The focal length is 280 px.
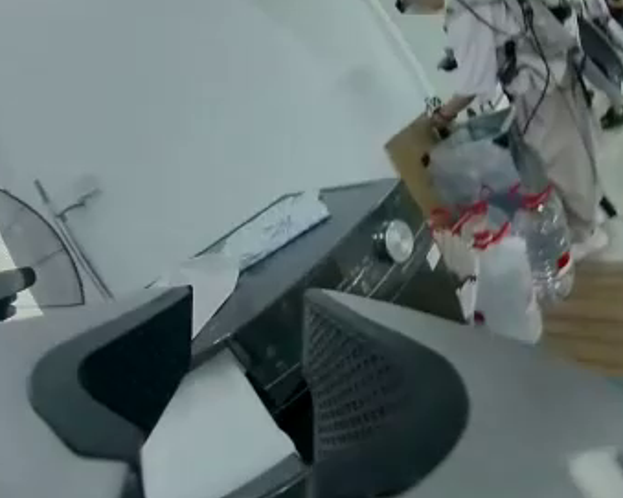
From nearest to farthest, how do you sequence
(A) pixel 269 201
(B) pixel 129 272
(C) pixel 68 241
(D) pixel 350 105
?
(C) pixel 68 241 < (B) pixel 129 272 < (A) pixel 269 201 < (D) pixel 350 105

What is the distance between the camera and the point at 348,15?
4.168ft

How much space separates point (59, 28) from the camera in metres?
0.566

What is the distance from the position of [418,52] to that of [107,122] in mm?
2201

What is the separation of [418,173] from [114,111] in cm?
154.3

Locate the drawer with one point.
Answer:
(210, 429)

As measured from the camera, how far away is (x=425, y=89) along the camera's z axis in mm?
1577

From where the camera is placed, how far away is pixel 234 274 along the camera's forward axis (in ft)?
1.493

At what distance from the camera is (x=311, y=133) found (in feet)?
3.975

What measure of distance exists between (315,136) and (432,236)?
0.887 meters

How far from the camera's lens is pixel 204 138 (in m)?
0.968

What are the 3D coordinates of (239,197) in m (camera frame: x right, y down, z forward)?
(-0.284, -0.198, 1.078)

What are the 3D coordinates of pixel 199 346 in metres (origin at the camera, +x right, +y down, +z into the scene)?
(-0.130, 0.125, 0.334)

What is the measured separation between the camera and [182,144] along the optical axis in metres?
0.928

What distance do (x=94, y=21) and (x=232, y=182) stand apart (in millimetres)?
924

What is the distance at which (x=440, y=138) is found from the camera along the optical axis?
1581 millimetres

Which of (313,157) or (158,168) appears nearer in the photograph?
(158,168)

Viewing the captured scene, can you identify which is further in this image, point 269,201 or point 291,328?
point 269,201
